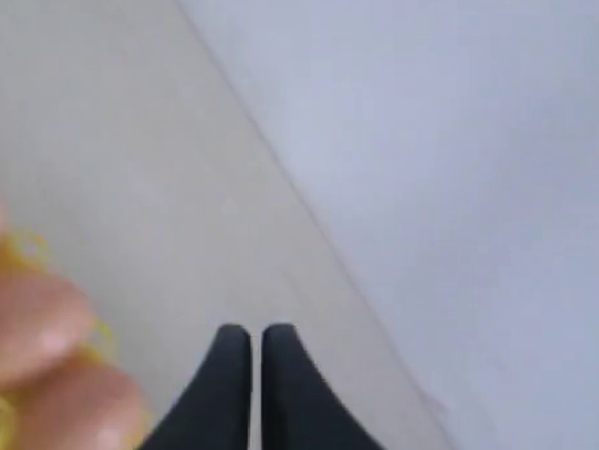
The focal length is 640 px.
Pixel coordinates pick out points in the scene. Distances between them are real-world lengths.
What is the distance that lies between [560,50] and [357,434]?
310 millimetres

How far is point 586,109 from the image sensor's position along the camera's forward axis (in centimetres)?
34.4

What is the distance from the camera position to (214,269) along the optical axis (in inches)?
14.59

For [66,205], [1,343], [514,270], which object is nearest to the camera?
[1,343]

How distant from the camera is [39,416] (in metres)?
0.216

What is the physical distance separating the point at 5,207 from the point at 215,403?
0.253 meters

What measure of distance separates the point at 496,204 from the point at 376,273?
101mm

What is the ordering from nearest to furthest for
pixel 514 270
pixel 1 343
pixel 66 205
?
pixel 1 343, pixel 66 205, pixel 514 270

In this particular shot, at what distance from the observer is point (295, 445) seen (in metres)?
0.080

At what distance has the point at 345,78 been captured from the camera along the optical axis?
415mm

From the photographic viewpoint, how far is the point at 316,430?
8.3 cm

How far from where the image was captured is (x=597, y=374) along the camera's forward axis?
0.394 meters

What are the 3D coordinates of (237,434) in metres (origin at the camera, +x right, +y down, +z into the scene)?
(-0.008, 0.026, 0.082)

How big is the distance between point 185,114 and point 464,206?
185mm

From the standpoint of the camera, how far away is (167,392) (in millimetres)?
317

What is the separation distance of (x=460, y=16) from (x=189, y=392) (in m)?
0.321

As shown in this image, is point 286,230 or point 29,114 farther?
point 286,230

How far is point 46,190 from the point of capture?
0.323m

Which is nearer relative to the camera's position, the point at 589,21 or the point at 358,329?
the point at 589,21

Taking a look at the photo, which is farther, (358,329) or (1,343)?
(358,329)

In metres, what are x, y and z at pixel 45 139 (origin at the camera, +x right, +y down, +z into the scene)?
(-0.135, -0.045, 0.336)

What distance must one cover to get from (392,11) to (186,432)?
0.345 m

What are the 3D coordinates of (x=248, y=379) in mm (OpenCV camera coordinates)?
(-8, 23, 96)
